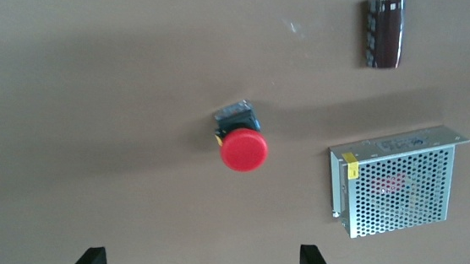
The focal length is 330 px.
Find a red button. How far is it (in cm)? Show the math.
Location: (244, 148)
Opposite edges: (221, 150), (267, 150)
Span in pixels = 267 − 221 = 46 px
Real span ≈ 3.8 cm
Depth = focal length × real span / span in pixels = 330 × 3.8 / 46 = 27.3 cm
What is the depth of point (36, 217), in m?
0.364
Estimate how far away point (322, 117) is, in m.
0.340
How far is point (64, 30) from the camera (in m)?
0.287
